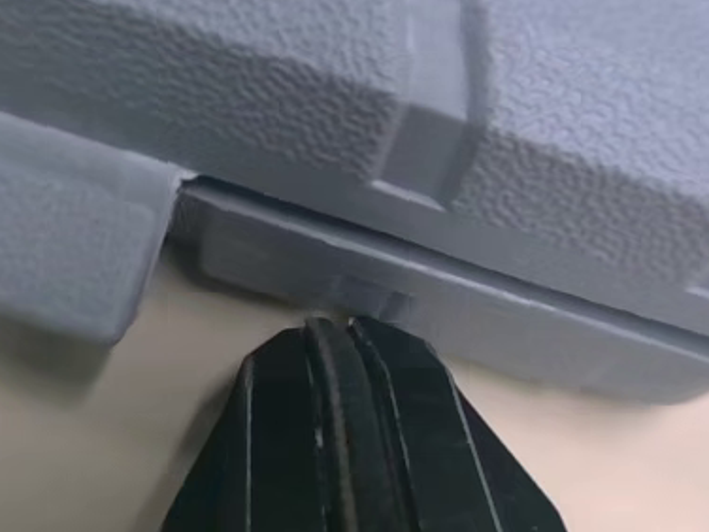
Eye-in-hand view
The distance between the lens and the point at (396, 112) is 7 centimeters.
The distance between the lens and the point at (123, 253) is 7 centimeters.
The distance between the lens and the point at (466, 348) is 10 centimeters.
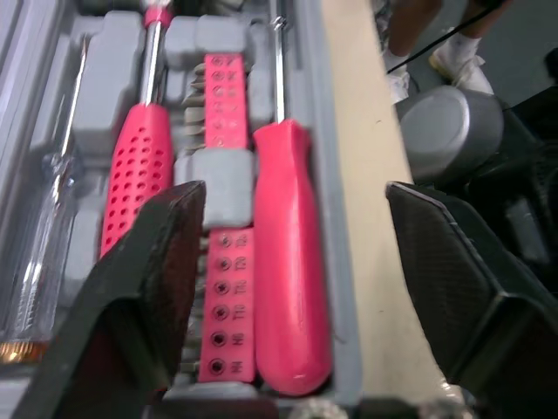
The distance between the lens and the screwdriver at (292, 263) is 10 centimeters.
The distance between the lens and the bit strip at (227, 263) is 11 centimeters.
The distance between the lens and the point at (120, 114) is 13 centimeters.
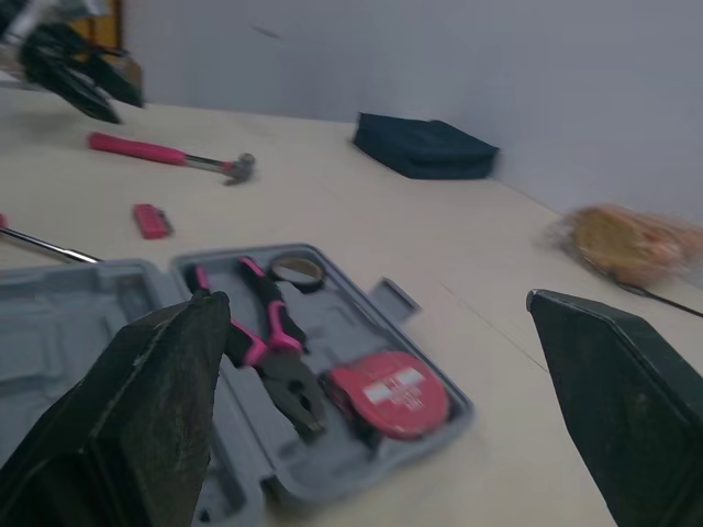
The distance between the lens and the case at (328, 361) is 26 centimeters.
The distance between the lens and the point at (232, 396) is 21 centimeters.
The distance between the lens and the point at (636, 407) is 6 centimeters.
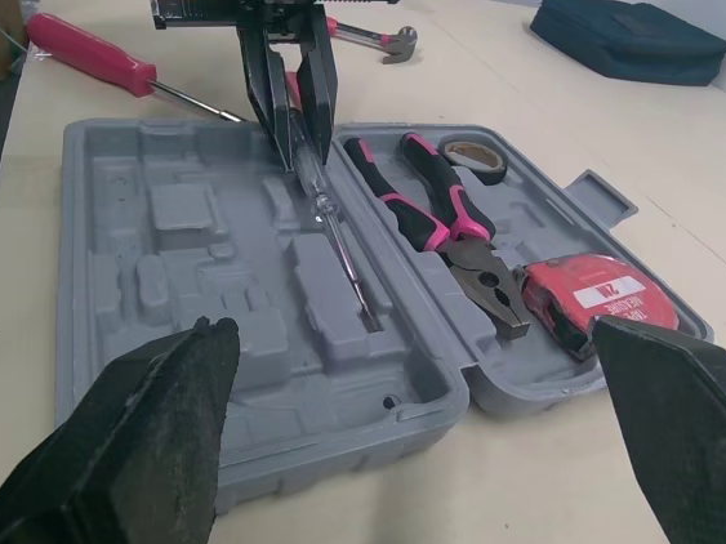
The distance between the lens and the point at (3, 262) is 19 centimeters.
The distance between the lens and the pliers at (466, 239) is 23 centimeters.
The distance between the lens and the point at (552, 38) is 64 centimeters.
